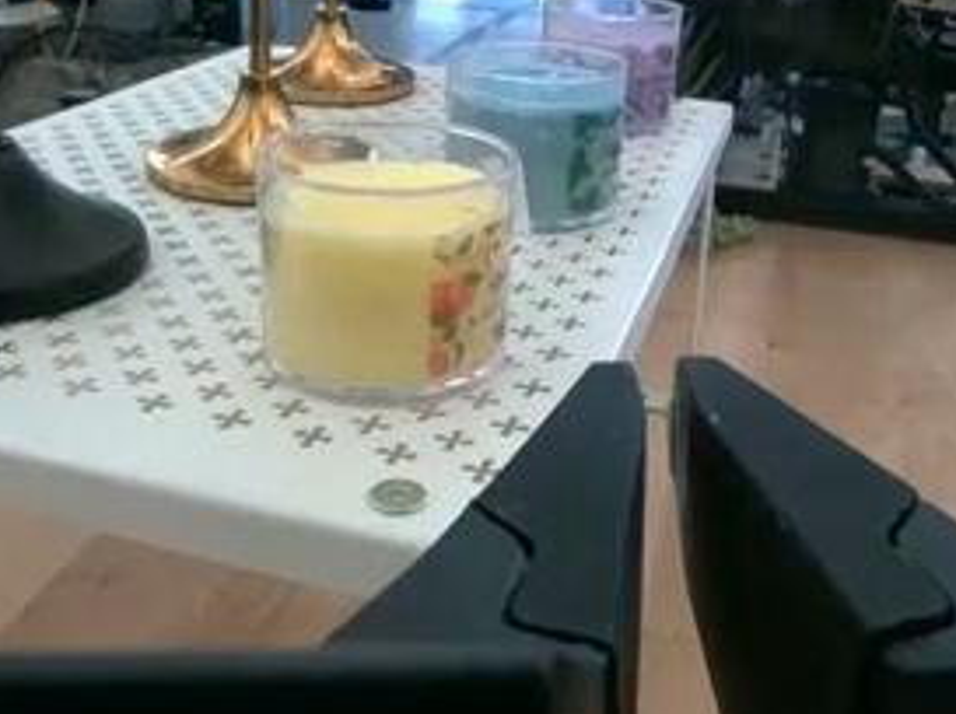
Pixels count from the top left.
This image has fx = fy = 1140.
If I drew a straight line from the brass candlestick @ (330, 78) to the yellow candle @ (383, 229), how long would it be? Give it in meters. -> About 0.23 meters
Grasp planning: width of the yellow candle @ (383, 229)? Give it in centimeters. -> About 5 centimeters
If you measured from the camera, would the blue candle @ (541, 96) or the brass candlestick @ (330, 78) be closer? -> The blue candle
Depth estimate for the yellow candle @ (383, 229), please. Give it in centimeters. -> About 21 centimeters
